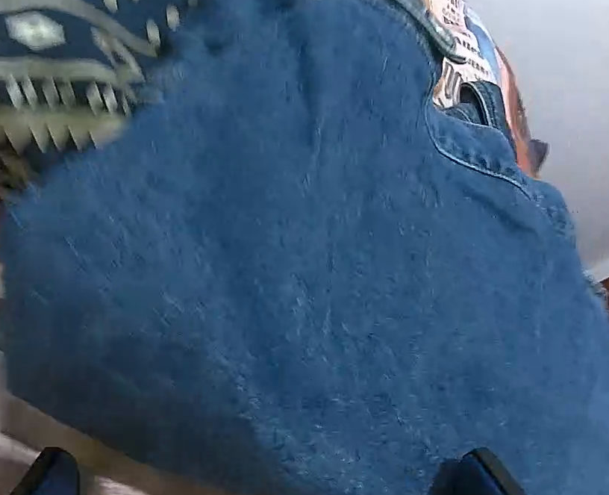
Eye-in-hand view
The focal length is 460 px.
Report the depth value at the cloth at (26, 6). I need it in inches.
about 3.7in
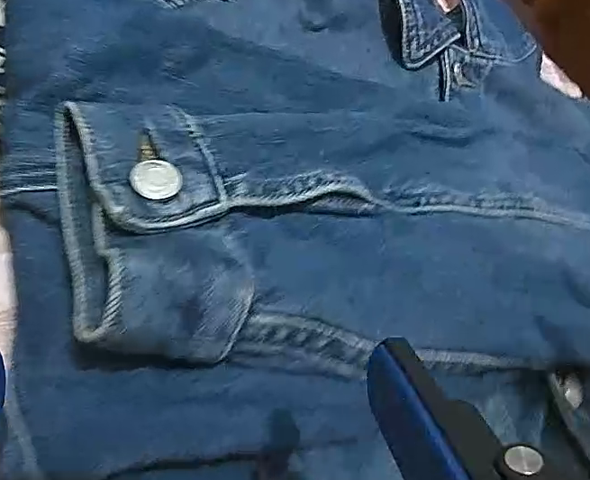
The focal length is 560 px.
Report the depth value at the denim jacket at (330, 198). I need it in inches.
about 8.8in
